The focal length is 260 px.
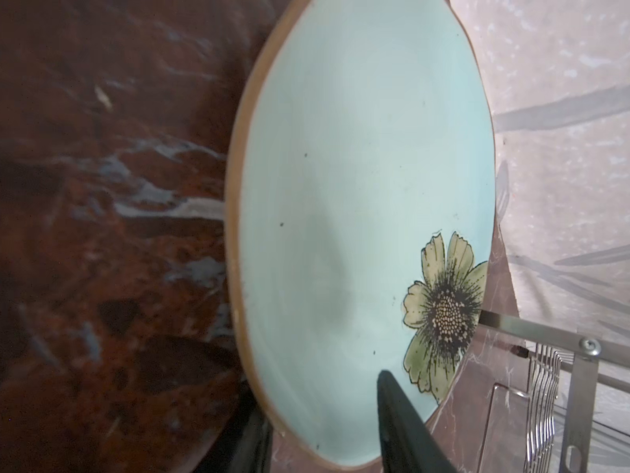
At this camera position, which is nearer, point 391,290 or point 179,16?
point 179,16

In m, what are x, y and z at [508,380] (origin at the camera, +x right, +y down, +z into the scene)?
(0.276, 0.192, 0.364)

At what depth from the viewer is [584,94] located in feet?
0.640

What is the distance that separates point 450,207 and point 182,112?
0.157 meters

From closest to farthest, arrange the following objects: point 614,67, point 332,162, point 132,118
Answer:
point 132,118
point 332,162
point 614,67

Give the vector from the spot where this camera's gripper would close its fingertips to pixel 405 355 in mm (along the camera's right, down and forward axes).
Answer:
(48, 13, 54)

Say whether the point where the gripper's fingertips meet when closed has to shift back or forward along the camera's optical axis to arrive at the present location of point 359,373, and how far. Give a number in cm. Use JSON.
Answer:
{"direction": "forward", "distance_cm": 2.5}

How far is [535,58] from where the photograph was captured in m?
0.196

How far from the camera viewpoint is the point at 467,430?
26.4 cm

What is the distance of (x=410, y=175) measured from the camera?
135 millimetres

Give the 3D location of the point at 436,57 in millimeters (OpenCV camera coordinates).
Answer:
(58, -80, 123)

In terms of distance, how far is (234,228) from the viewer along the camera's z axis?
0.064m

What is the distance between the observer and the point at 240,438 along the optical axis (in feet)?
0.217

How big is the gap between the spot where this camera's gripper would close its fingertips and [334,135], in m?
0.085

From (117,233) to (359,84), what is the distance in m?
0.089

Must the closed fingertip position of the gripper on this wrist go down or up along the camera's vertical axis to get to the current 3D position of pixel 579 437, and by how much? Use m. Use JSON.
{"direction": "down", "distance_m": 0.063}

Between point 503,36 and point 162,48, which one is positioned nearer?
point 162,48

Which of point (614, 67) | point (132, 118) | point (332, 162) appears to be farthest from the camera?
point (614, 67)

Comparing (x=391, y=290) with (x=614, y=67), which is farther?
(x=614, y=67)

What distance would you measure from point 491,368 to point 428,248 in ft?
0.809

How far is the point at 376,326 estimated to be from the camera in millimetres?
130

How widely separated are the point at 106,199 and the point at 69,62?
28mm

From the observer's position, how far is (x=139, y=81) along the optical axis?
69mm

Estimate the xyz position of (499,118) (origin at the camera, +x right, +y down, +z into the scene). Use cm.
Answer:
(17.5, -10.4, 24.0)

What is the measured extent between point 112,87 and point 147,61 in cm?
1.1

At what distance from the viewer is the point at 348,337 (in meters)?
0.115

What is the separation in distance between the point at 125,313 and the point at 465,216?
19.0 centimetres
